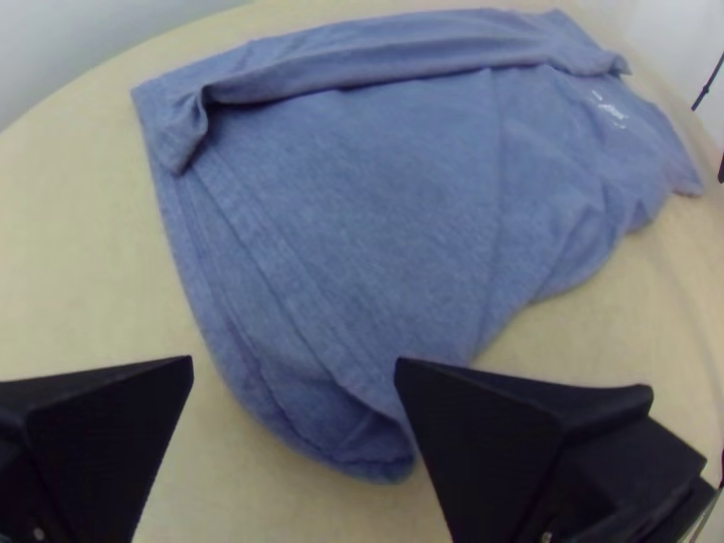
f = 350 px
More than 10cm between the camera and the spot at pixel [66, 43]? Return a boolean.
true

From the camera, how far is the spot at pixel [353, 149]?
Somewhere near 21.0cm.

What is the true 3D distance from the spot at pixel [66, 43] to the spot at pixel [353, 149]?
Roughly 47.0cm in a straight line.

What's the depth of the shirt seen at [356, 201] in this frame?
Maybe 19.5cm.

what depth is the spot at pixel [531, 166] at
Somewhere near 22.1cm.

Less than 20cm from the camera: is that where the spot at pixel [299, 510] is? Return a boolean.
true

